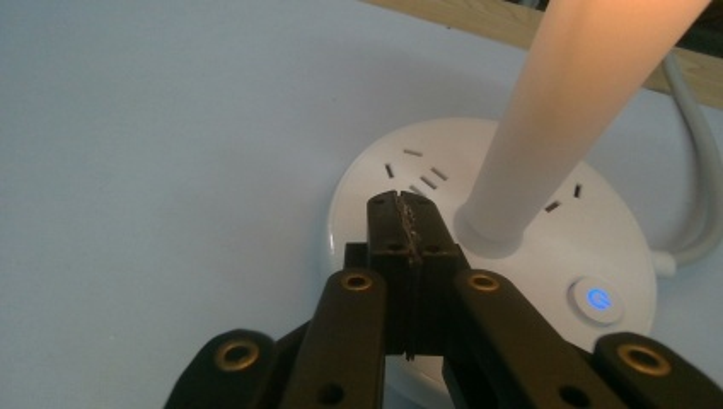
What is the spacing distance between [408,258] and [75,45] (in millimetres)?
270

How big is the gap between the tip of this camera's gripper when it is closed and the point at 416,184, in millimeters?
35

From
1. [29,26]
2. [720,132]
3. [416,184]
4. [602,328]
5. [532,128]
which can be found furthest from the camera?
[29,26]

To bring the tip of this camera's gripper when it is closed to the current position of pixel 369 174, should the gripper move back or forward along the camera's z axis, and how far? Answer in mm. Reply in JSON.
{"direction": "forward", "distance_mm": 32}

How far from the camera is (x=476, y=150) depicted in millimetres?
151

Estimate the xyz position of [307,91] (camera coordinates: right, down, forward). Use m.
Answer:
(-0.031, -0.066, 0.215)

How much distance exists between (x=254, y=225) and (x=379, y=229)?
94 millimetres

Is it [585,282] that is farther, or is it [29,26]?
[29,26]

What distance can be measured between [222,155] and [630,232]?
0.18 m

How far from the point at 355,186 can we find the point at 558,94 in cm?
8.0

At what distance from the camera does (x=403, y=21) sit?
0.26 metres

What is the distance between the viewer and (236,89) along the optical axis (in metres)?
0.21

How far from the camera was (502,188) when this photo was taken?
0.10 m

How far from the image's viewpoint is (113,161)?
0.599 feet

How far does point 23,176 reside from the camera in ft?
0.58

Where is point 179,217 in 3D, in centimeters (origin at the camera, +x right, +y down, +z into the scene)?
(-8.1, 0.6, 16.6)

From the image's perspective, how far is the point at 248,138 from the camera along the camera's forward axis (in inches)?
7.61

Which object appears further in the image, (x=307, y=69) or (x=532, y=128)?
(x=307, y=69)

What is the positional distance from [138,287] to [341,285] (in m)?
0.12

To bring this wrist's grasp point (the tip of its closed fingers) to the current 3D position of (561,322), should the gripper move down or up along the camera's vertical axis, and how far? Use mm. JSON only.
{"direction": "down", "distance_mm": 30}

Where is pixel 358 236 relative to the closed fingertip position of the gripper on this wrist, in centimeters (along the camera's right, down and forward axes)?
(-0.9, 0.5, 1.7)

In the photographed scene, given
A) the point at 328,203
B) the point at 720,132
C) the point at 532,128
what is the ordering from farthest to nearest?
the point at 720,132
the point at 328,203
the point at 532,128

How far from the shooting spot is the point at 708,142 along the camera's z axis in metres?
0.20

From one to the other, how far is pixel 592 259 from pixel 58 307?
19.7 centimetres

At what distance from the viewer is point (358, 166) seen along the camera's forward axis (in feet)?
0.48

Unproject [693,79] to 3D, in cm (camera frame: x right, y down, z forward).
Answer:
(23.1, -8.7, 25.6)
